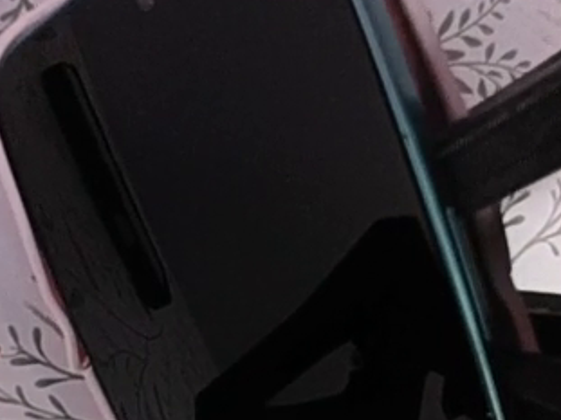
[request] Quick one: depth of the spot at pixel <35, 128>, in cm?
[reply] 9.3 cm
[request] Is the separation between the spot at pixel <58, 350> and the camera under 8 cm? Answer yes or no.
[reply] no
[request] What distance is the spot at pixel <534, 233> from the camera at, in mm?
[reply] 152 mm
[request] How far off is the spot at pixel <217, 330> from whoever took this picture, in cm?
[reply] 8.3 cm
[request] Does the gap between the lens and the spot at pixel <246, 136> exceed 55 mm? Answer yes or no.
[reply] yes
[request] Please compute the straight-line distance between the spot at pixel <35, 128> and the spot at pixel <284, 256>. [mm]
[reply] 47 mm
